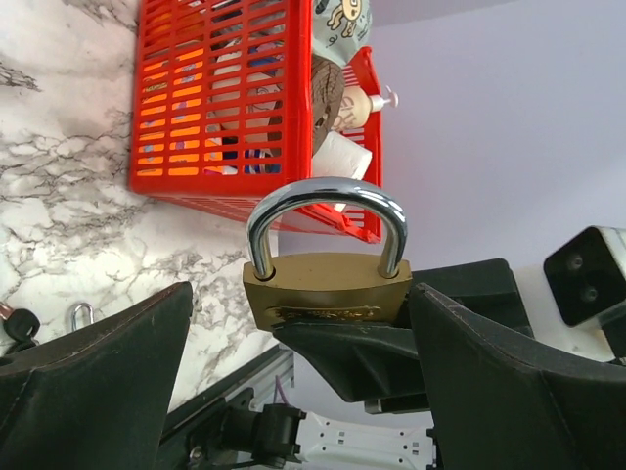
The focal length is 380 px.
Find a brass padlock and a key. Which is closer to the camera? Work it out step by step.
Brass padlock: pixel (331, 286), depth ≈ 15.2 cm
Key: pixel (22, 323), depth ≈ 32.9 cm
Depths: 15.2 < 32.9
Closer: brass padlock
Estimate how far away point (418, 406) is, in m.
0.210
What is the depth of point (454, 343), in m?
0.099
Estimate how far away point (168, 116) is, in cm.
42.5
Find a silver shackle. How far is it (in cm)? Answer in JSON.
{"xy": [296, 195], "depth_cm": 11.8}
